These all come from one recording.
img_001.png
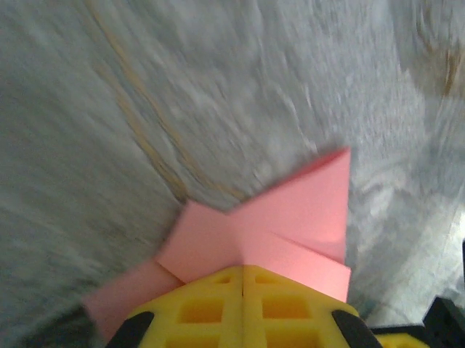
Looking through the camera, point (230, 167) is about 3.1 inches away.
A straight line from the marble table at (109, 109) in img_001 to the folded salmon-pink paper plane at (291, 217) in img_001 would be 2.7 inches long.
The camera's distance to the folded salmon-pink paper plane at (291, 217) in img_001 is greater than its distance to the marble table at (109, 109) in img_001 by 1.8 inches.
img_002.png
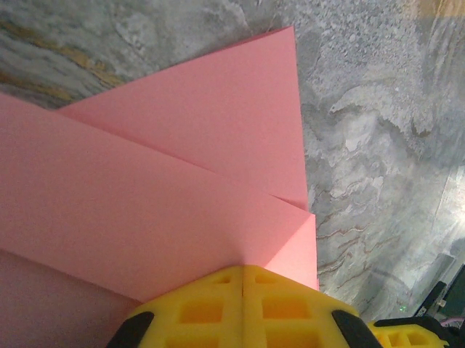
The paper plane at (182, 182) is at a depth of 2.5 inches.
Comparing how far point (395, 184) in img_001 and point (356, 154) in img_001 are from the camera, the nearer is point (356, 154) in img_001.
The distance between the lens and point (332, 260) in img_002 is 5.5 inches.
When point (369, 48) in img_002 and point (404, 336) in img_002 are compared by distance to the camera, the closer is point (369, 48) in img_002.
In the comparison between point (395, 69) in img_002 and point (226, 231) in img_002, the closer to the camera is point (226, 231) in img_002.
